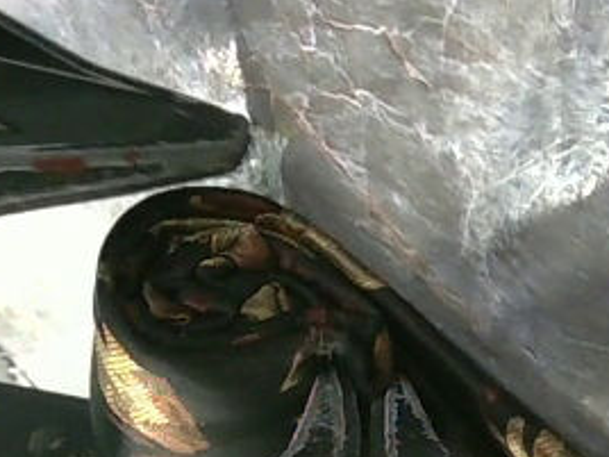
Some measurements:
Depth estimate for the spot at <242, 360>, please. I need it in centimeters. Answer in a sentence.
The scene depth at the spot at <242, 360> is 13.6 cm.

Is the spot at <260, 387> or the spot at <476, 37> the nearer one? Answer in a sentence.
Out of the spot at <260, 387> and the spot at <476, 37>, closest to the camera is the spot at <476, 37>.

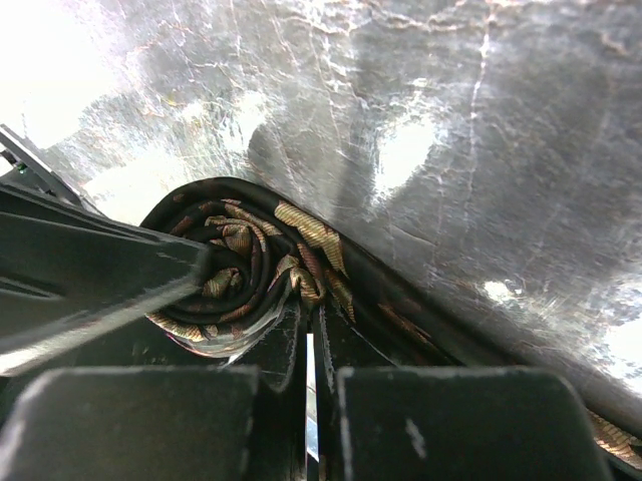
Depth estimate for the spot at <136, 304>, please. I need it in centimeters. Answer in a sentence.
The scene depth at the spot at <136, 304> is 10.1 cm.

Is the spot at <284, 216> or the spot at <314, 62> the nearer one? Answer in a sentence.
Out of the spot at <284, 216> and the spot at <314, 62>, closest to the camera is the spot at <314, 62>.

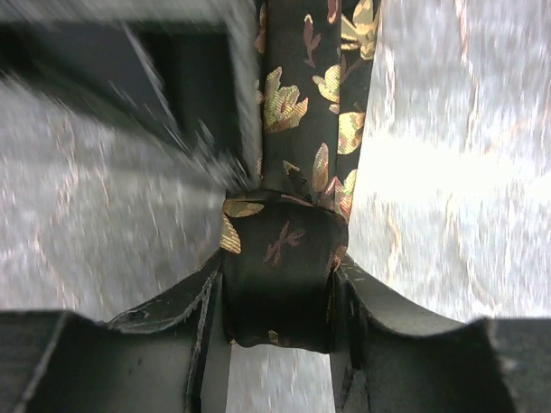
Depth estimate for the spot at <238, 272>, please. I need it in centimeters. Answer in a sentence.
The scene depth at the spot at <238, 272> is 11.7 cm.

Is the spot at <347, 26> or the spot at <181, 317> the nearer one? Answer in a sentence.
Out of the spot at <347, 26> and the spot at <181, 317>, closest to the camera is the spot at <181, 317>.

